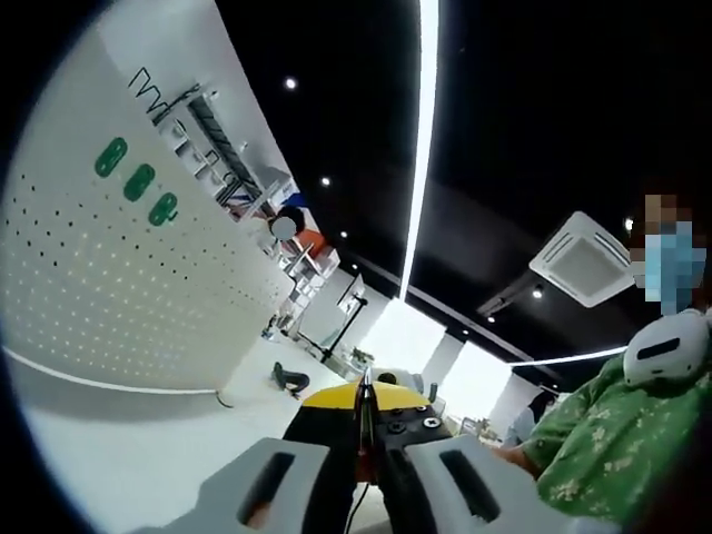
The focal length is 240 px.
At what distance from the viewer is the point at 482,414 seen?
4419 mm

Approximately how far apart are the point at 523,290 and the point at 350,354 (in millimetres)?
3103

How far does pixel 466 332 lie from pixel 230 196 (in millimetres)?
5744

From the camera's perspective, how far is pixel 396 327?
575.5 centimetres

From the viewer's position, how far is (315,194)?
415.7 cm

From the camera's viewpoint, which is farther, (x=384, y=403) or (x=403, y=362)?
(x=403, y=362)

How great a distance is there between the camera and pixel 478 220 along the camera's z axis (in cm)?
257.4

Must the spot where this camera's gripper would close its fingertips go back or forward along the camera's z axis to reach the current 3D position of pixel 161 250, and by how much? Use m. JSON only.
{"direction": "forward", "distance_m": 0.101}

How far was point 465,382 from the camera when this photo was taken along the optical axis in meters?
4.93

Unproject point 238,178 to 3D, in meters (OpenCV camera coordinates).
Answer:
(-1.629, -1.241, 2.623)

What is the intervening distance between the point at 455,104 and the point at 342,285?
192.66 inches

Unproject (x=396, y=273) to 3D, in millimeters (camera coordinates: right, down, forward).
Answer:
(807, 9, 5493)

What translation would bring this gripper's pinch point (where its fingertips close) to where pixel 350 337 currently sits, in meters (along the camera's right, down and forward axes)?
(-0.270, 1.530, 5.467)

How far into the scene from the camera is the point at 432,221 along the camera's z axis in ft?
10.27

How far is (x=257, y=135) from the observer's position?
2.50 metres

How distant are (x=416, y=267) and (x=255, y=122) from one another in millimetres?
3778

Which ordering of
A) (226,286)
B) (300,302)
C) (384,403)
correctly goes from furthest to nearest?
(300,302), (226,286), (384,403)

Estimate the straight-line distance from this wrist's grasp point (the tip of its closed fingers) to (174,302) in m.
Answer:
0.33

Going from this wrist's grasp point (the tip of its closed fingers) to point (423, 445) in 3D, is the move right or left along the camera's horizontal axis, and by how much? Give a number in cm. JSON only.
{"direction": "right", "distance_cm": 2.0}

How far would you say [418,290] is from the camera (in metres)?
5.33

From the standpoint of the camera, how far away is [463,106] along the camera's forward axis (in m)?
1.47

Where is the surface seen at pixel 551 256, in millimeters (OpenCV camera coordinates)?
(1649, -142, 1564)

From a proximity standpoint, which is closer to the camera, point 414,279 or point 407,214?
point 407,214

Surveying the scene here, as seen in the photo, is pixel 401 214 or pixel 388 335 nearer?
pixel 401 214

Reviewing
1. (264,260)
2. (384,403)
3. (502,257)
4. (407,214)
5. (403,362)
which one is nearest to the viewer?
(384,403)

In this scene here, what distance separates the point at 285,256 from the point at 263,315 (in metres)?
3.56

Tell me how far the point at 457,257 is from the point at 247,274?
3.52 meters
